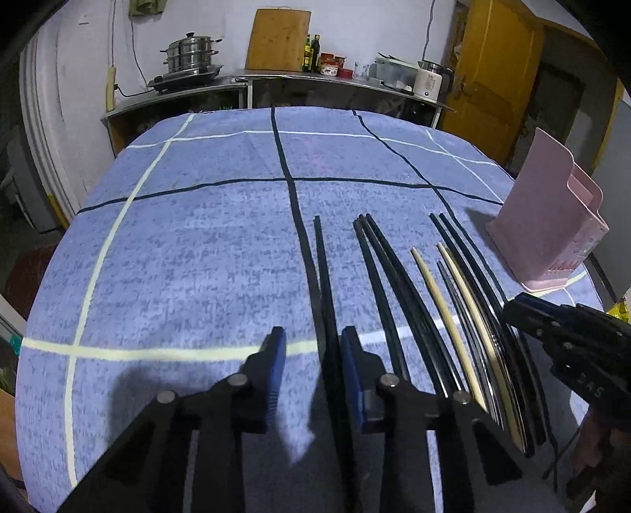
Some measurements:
checking depth order, the point at column 398, row 117 or the point at column 202, row 372 nearer the camera?
Options: the point at column 398, row 117 | the point at column 202, row 372
Answer: the point at column 202, row 372
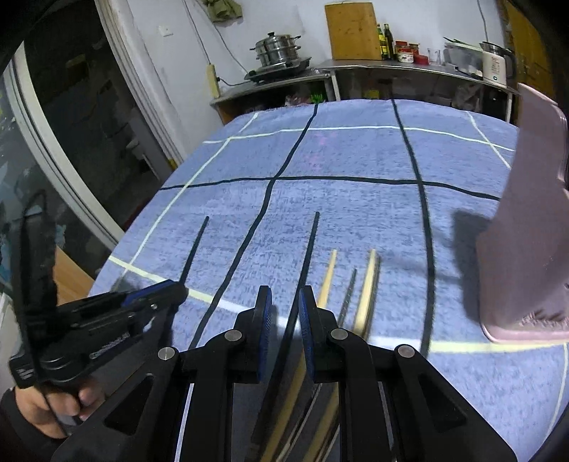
checking depth order, the point at column 214, row 139 or the point at column 295, row 258 nearer the camera?
Options: the point at column 295, row 258 | the point at column 214, row 139
Answer: the point at column 295, row 258
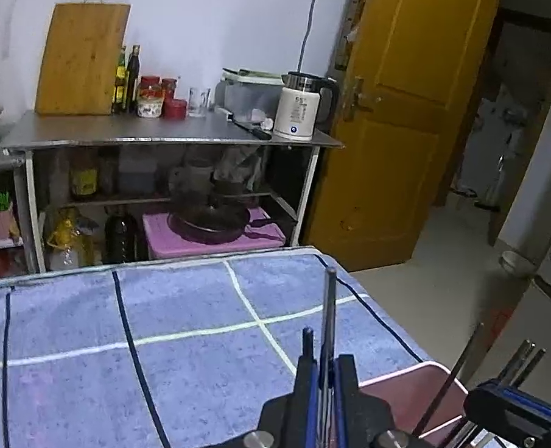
checking depth order, the point at column 504, row 256 or the point at column 529, row 333 nearer the camera?
Options: the point at column 504, row 256 | the point at column 529, row 333
Answer: the point at column 529, row 333
